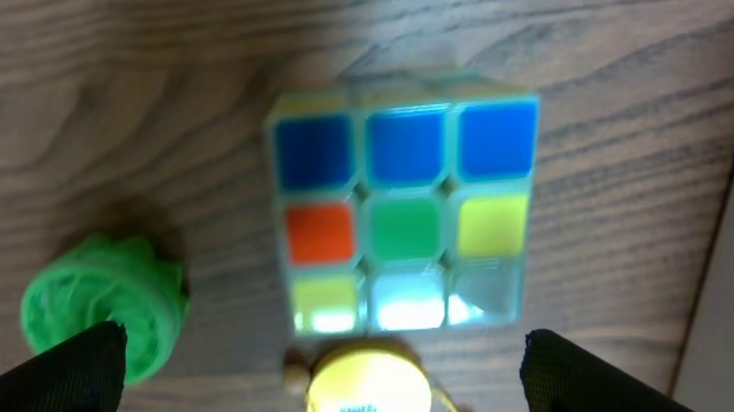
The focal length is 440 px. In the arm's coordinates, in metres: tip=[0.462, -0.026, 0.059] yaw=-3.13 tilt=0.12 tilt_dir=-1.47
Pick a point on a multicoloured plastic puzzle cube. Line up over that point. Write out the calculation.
Multicoloured plastic puzzle cube: pixel (403, 216)
Going straight down, the gripper lands at: (323, 318)
Offset right in the picture ≈ 0.016 m
Offset up in the picture ≈ 0.027 m
Picture right, in the arm's axes = (cos(yaw), sin(yaw)) = (cos(-3.13), sin(-3.13)) = (-1.000, -0.012)
Picture up, in the arm's axes = (-sin(yaw), cos(yaw)) = (0.012, -1.000)
Move = offset right · picture right + offset up · picture up = 0.016 · (-1.000, -0.012) + 0.027 · (0.012, -1.000) = (-0.016, -0.027) m
Goal = tip + move = (0.462, -0.026) + (-0.016, -0.027) = (0.446, -0.053) m
Distance to move = √((-0.016)² + (-0.027)²) = 0.031 m
Lined up before the move (within 0.02 m)? 0.031 ≥ 0.02, so no
